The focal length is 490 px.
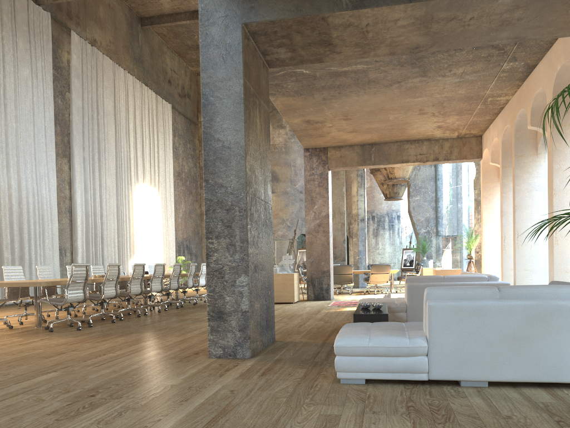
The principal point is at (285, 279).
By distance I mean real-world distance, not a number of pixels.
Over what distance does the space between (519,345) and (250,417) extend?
77.4 inches

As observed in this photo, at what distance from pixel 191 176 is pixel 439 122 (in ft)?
58.5

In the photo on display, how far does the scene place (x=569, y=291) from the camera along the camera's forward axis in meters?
3.49

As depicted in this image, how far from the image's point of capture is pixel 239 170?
15.7ft

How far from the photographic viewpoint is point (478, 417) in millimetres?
2840

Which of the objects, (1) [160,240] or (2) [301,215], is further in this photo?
(2) [301,215]

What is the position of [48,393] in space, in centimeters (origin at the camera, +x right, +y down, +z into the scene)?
(-176, 84, 364)

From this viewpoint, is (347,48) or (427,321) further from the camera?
(347,48)

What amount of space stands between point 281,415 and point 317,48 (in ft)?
13.5

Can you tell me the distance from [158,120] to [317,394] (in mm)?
21012

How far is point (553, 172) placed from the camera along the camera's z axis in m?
6.84

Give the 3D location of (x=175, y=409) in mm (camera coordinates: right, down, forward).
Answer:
(-709, 832, 3156)

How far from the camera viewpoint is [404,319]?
6806mm

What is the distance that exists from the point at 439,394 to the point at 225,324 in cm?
227

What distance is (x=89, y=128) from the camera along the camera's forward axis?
54.5 feet

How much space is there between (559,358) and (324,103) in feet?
22.4

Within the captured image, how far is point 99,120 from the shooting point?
1723 centimetres

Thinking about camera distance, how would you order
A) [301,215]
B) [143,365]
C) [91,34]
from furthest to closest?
1. [301,215]
2. [91,34]
3. [143,365]

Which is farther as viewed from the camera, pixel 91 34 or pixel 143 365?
pixel 91 34

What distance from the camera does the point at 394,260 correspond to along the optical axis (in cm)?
2530

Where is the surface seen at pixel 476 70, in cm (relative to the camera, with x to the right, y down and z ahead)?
(296, -324, 756)

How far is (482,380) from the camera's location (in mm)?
3514

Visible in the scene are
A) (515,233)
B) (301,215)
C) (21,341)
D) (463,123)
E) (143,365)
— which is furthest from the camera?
(301,215)
